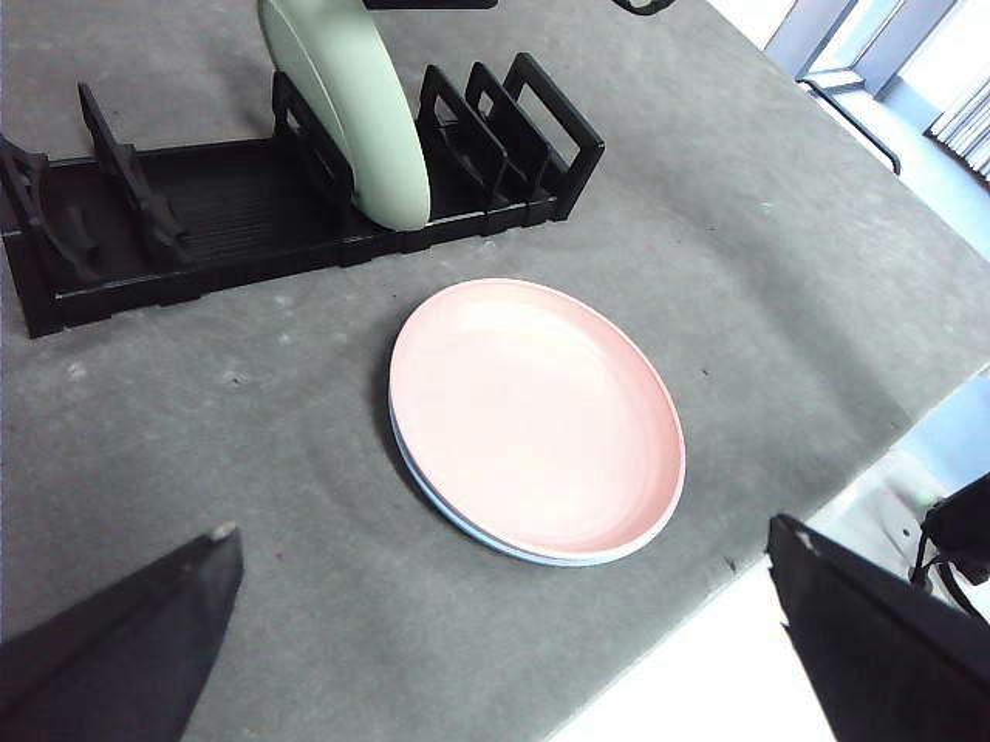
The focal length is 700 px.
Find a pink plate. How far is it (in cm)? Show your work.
Location: (534, 410)
Edge pixels: (406, 322), (663, 527)
Size in pixels = √((663 - 406)² + (527 - 322)²) = 329 px
True size ≈ 20.0 cm
Distance from the camera = focal length · true size / size in pixels = 700 · 20.0 / 329 = 42.6 cm
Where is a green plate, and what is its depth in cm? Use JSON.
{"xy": [348, 108], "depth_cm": 37.8}
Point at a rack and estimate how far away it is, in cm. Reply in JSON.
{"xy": [201, 217], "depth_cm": 46.6}
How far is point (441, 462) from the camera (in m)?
0.418
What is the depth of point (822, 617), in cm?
10.3
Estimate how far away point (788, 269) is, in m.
0.687
